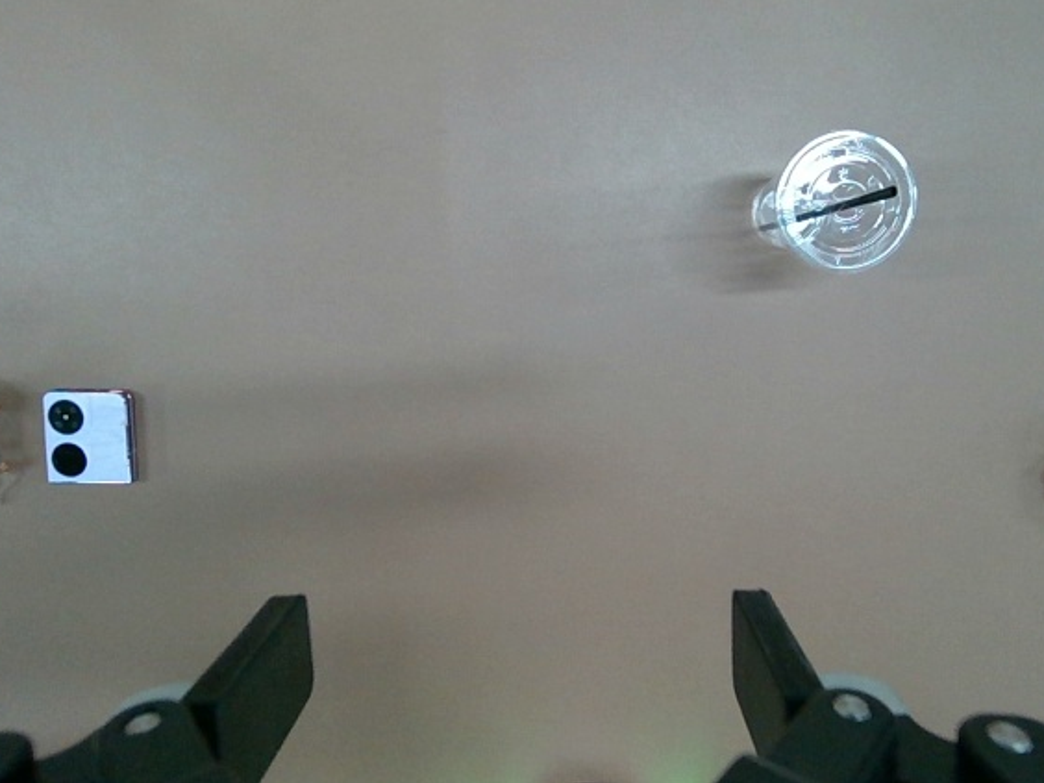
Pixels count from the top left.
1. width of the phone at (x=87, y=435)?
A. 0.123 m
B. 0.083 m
B
